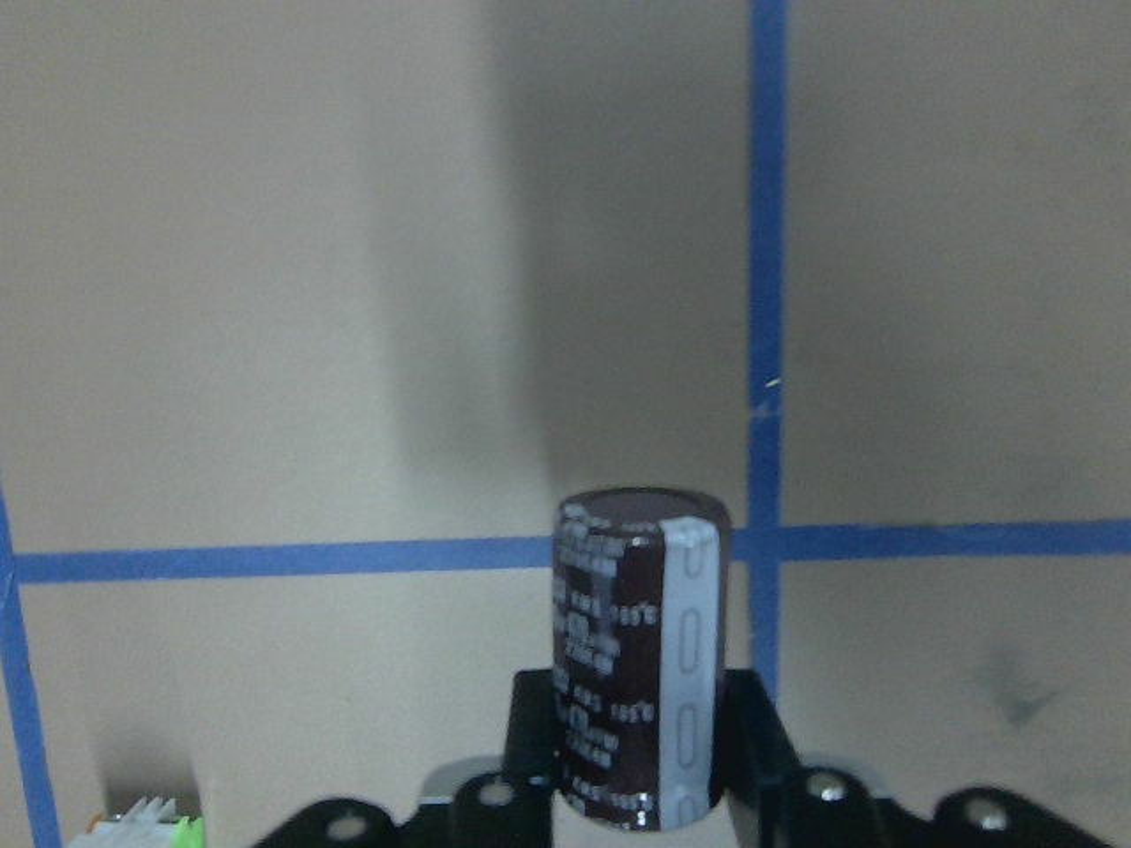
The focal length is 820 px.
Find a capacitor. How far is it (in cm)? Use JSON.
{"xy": [642, 555], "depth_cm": 12.8}
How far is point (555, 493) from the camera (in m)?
0.24
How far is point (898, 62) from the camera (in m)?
0.22
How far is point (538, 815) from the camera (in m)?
0.11
